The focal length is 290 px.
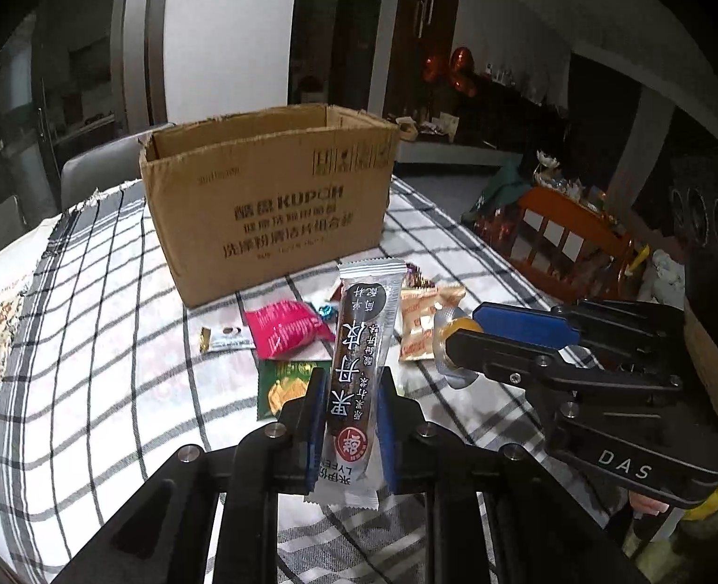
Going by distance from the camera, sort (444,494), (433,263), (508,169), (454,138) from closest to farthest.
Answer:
(444,494) → (433,263) → (508,169) → (454,138)

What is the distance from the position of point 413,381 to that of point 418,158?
2417 mm

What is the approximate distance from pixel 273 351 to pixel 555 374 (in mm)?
180

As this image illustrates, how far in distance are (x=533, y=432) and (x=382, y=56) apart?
2802mm

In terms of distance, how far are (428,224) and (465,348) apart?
322mm

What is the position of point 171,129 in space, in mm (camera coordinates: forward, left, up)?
(232, 206, 184)

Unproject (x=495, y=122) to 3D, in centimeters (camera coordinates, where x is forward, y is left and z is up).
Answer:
(254.7, -152.7, 190.3)

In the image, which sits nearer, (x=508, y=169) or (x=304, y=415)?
(x=304, y=415)

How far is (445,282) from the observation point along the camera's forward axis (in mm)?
318

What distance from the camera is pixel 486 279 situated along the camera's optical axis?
33.5 cm

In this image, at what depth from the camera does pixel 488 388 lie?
227 millimetres

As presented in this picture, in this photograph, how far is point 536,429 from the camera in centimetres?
19.8

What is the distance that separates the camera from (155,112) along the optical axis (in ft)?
2.84

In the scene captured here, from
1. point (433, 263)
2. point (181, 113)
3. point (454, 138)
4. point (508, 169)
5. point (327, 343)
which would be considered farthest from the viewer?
point (454, 138)

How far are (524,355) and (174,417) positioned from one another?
0.23m

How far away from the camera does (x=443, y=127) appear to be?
2285 millimetres

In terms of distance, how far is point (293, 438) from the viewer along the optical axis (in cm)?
7.5

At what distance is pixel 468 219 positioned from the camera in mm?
577

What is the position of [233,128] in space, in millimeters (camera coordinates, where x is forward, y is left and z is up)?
(277, 146, 195)

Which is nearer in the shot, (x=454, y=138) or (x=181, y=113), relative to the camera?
(x=181, y=113)

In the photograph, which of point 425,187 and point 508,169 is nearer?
point 508,169

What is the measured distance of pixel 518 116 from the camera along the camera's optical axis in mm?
2599
